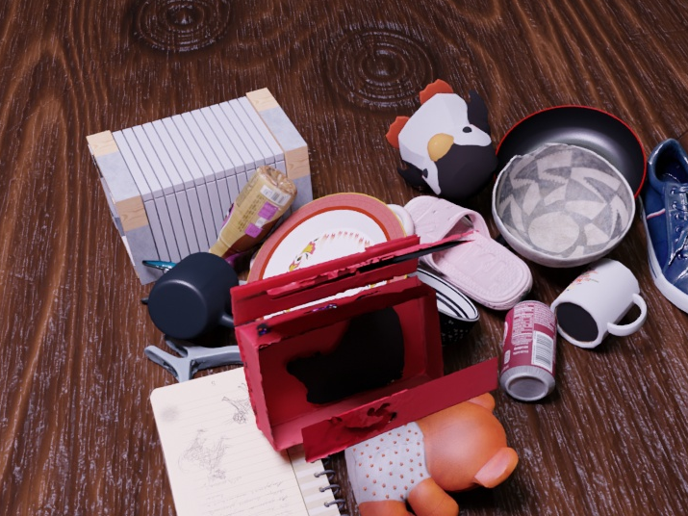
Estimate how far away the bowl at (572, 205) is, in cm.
112.7
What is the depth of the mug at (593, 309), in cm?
108.3
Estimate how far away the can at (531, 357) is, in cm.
104.7
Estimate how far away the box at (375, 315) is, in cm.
87.7
